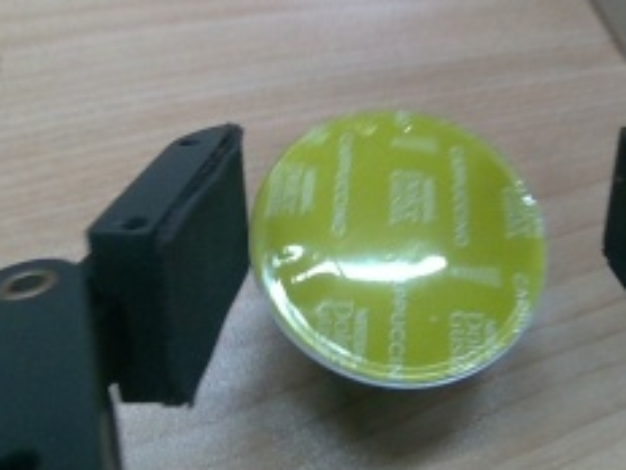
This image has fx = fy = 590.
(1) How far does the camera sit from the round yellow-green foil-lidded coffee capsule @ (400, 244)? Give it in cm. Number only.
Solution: 10.2
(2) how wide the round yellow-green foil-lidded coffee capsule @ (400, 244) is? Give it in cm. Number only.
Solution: 5.1
